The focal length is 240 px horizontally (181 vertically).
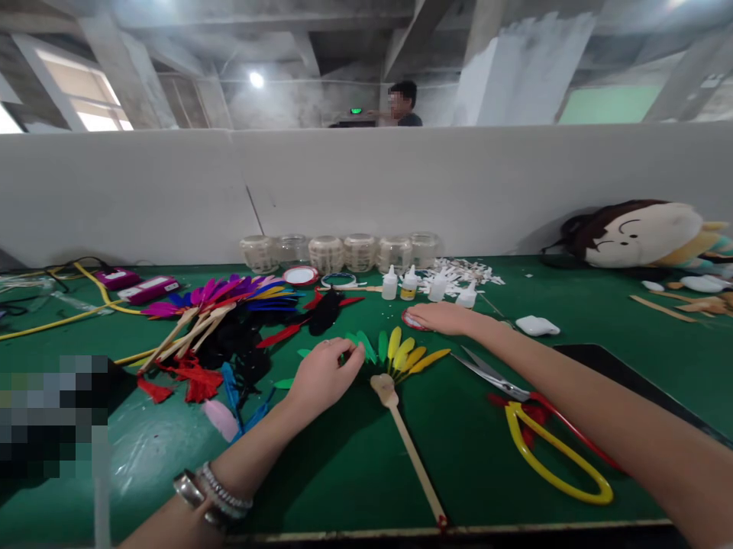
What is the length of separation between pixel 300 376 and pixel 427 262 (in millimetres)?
485

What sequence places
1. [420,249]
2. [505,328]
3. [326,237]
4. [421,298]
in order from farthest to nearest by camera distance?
[420,249]
[326,237]
[421,298]
[505,328]

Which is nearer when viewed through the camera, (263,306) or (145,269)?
(263,306)

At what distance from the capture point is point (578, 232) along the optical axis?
66.0cm

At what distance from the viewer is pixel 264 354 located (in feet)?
1.166

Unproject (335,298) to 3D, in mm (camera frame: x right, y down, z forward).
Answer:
(-67, 67, 493)

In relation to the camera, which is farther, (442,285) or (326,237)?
(326,237)

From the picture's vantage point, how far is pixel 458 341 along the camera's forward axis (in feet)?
1.297

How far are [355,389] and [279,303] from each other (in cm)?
25.6

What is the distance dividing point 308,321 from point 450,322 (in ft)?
0.783

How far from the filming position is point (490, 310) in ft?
1.597

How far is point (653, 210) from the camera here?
0.562 meters

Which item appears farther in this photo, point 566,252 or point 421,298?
point 566,252

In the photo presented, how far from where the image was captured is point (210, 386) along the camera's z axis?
0.988 ft

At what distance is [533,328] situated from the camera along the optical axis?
41.8 centimetres

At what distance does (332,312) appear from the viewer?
0.454 m

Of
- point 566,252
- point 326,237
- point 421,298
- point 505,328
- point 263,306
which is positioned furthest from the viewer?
point 566,252

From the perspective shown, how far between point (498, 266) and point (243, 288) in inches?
25.07

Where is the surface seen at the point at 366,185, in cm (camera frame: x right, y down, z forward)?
(-0.2, -29.7, 60.8)

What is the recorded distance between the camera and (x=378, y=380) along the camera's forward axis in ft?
1.033

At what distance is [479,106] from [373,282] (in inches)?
73.62

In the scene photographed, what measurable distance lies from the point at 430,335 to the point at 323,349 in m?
0.199

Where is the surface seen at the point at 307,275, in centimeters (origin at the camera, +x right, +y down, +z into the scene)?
(-14.0, 0.2, 55.2)
